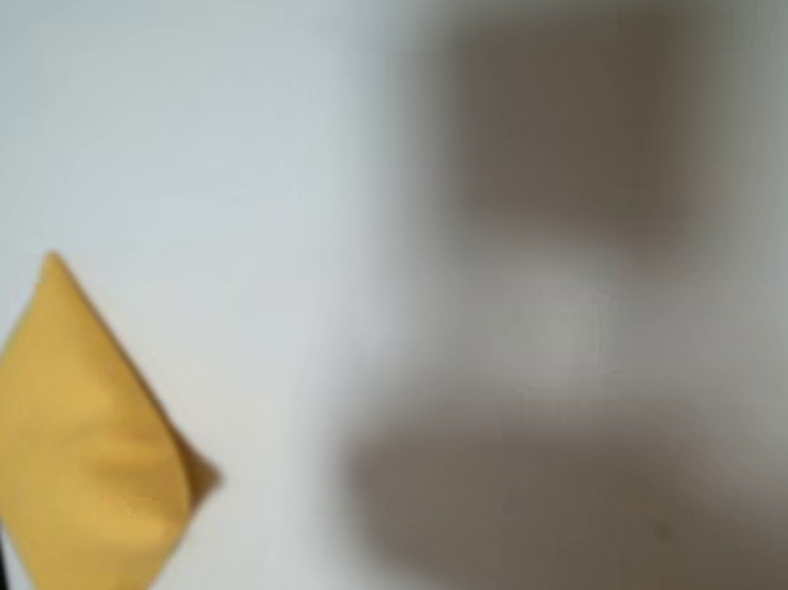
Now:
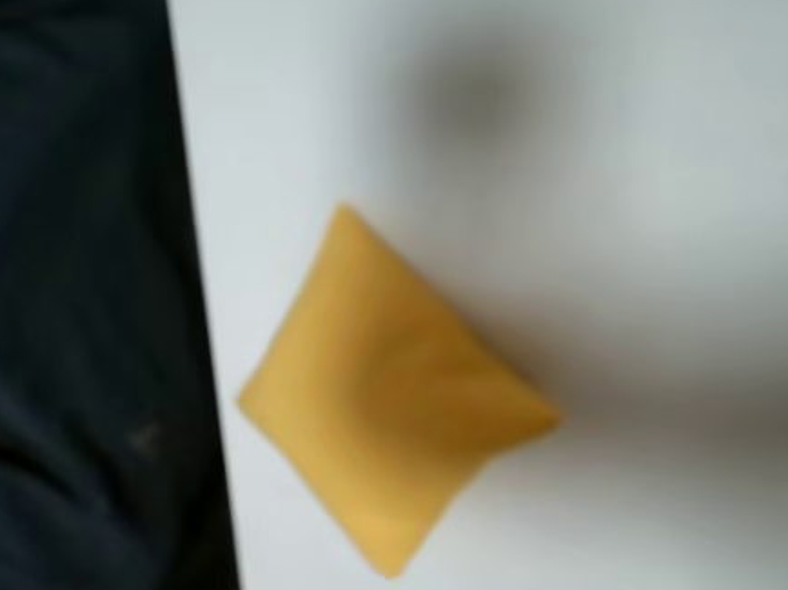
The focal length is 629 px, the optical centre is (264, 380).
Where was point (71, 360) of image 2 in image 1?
out of view
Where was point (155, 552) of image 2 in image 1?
out of view
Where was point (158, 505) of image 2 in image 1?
out of view
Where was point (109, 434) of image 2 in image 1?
out of view
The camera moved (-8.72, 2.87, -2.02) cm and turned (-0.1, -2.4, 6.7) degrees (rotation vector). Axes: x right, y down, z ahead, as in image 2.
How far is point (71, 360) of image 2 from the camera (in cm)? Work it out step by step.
Same point in image 1: out of view, so can't triangulate
Estimated depth ≈ 39.8 cm
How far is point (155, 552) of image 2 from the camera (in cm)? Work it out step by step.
Same point in image 1: out of view, so can't triangulate
Estimated depth ≈ 48.1 cm
